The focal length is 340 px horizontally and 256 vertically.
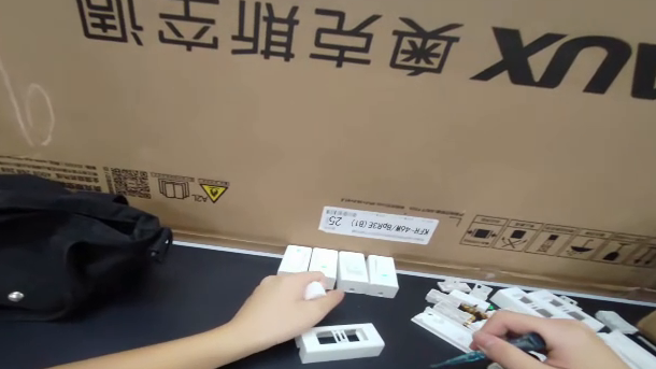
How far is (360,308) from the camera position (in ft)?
1.18

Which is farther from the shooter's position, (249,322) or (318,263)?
(318,263)

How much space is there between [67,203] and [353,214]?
30.1cm

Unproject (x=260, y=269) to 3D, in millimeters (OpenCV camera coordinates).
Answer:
(-103, 170, 496)

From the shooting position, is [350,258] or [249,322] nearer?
[249,322]

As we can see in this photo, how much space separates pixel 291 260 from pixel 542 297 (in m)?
0.32

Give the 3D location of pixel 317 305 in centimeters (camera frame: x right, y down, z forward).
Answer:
(-0.8, 14.5, 28.8)

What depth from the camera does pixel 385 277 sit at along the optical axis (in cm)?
40.2

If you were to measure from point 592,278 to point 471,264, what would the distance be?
0.536 feet

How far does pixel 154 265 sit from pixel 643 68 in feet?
1.75

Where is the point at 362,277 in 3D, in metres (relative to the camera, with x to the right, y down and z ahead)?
(0.043, 0.148, 0.397)

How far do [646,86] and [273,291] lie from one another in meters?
0.41

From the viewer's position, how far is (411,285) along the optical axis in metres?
0.42

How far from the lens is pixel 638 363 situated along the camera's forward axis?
13.35 inches

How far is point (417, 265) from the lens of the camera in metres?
0.45

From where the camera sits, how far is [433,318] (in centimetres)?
35.8

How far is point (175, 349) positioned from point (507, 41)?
43.3 centimetres

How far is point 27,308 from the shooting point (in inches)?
10.57

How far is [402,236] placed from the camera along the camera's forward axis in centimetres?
44.2

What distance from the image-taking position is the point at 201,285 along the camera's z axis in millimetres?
417
